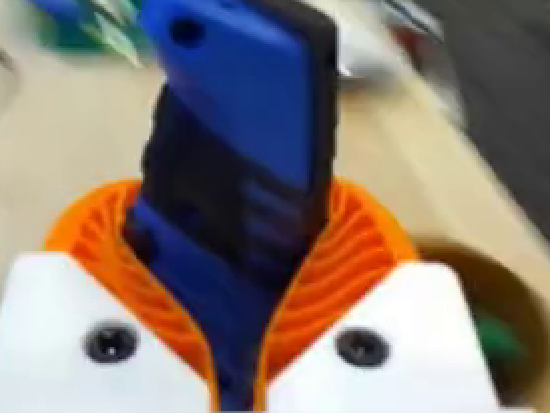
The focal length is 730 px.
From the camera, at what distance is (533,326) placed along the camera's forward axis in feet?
1.898

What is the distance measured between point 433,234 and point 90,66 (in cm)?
37.7

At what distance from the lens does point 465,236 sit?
0.689 metres

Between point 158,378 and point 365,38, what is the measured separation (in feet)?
2.562

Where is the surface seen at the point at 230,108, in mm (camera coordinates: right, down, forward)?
(-10, -22, 164)

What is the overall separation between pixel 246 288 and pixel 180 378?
5.8cm

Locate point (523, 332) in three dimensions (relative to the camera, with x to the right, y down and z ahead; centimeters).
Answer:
(18.7, 9.4, 58.5)

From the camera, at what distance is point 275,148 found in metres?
0.165

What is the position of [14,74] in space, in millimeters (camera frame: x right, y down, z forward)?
(-257, -130, 695)

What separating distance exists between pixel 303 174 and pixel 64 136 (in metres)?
0.532

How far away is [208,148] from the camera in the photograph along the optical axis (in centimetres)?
16.7

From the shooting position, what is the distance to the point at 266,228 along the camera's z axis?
0.557 feet

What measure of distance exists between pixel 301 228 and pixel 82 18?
697 mm

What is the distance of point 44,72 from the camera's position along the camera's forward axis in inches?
27.88

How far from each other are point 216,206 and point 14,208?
46.0cm

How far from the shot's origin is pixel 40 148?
63.8 centimetres

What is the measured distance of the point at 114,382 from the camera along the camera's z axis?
0.115m

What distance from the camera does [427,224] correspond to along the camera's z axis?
0.689m
